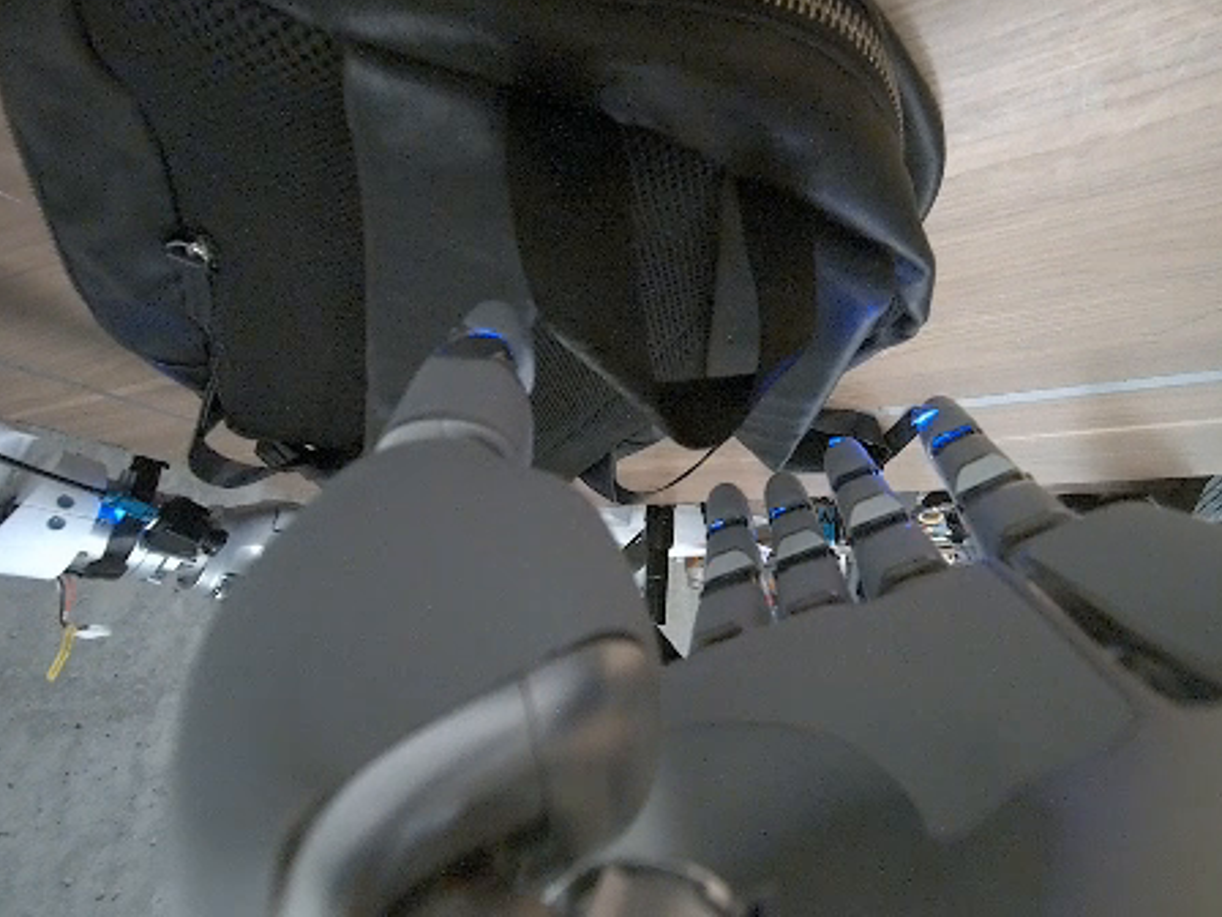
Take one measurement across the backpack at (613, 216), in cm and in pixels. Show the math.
Physical span ~ 32.5 cm
Opposite edges: (47, 216), (920, 216)
Span in pixels = 920 - 47 = 873 px
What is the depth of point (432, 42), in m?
0.149
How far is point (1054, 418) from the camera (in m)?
0.515
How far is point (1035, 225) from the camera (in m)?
0.292
